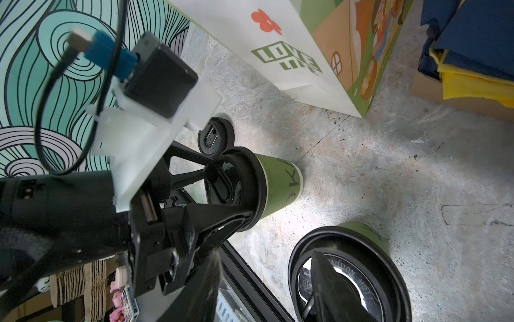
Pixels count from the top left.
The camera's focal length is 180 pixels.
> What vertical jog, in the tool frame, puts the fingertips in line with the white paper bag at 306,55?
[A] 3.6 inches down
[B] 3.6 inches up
B
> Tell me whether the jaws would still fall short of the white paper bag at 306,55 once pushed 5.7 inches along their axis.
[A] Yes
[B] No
B
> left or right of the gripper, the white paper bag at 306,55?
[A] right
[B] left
A
